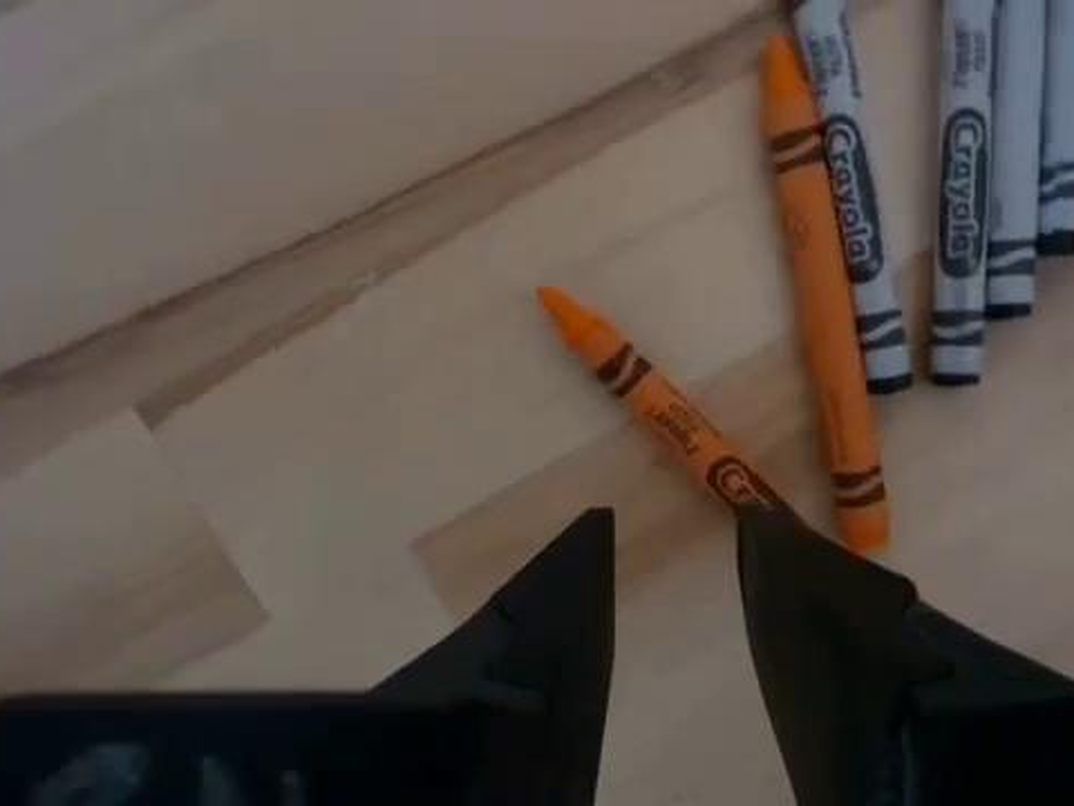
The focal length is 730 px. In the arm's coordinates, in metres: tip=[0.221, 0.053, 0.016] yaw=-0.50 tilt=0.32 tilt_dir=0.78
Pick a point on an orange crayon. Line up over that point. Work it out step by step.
Orange crayon: pixel (649, 392)
Where the gripper would land: (658, 502)
Gap right in the image ≈ -0.002 m
Gap up in the image ≈ 0.021 m
Image right, in the arm's axes = (cos(yaw), sin(yaw)) = (cos(-0.50), sin(-0.50)) = (0.878, -0.479)
Image up, in the arm's axes = (-sin(yaw), cos(yaw)) = (0.479, 0.878)
Move = gap right × image right + gap up × image up = -0.002 × (0.878, -0.479) + 0.021 × (0.479, 0.878) = (0.008, 0.019) m
Target = tip + move = (0.221, 0.053) + (0.008, 0.019) = (0.229, 0.072) m
Length of the move = √(0.008² + 0.019²) = 0.021 m
Lined up before moving (within 0.02 m)? 0.021 ≥ 0.02, so no
